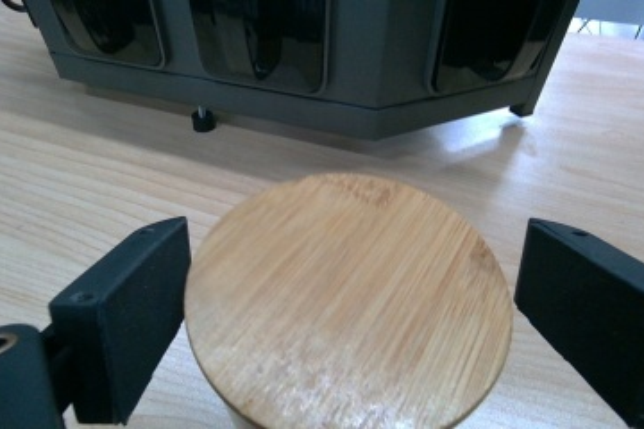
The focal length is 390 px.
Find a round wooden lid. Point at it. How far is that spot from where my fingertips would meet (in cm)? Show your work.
Where the fingertips would meet: pixel (350, 236), depth ~ 11.2 cm
Round wooden lid: pixel (349, 304), depth ~ 7.7 cm
Forward = object depth - fingertip depth = 7.7 - 11.2 = -3.5 cm
Right of the fingertips ~ -0.3 cm
Down from the fingertips ~ 1.1 cm
Distance = sqrt(forward**2 + right**2 + down**2) = sqrt((-3.5)**2 + (-0.3)**2 + 1.1**2) = 3.7 cm
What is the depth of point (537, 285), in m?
0.090
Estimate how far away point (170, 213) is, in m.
0.219
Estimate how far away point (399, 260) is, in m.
0.086
